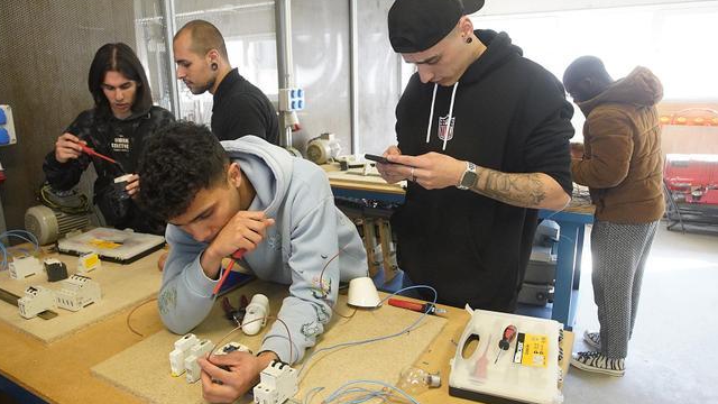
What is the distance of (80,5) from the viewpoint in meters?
2.09

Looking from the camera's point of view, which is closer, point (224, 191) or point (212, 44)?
point (224, 191)

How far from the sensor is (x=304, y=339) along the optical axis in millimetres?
1063

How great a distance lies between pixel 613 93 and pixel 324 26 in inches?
88.1

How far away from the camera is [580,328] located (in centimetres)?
313

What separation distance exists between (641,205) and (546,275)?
0.79 m

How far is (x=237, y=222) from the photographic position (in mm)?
1048

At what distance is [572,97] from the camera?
2.36m

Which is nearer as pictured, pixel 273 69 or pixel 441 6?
pixel 441 6

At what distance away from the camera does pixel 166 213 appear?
98cm

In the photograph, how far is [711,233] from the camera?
15.7 ft

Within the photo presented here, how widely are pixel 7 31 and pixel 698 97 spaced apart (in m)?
5.88

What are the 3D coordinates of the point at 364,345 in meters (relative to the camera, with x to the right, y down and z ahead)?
(0.01, 0.32, 1.13)

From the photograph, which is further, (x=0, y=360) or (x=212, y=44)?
(x=212, y=44)

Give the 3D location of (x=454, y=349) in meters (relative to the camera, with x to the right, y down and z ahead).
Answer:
(0.21, 0.33, 1.13)

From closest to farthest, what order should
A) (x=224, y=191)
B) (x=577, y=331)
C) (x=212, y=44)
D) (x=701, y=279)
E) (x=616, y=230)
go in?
1. (x=224, y=191)
2. (x=212, y=44)
3. (x=616, y=230)
4. (x=577, y=331)
5. (x=701, y=279)

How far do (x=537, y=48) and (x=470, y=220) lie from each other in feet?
17.1

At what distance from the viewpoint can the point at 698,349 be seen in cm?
284

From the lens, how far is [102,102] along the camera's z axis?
197 cm

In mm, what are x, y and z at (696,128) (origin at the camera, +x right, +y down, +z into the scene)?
(3348, -732, 5095)

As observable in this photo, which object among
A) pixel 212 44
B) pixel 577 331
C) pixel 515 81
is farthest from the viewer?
pixel 577 331

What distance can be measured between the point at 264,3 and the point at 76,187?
65.5 inches

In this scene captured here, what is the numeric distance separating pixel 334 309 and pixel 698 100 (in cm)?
541
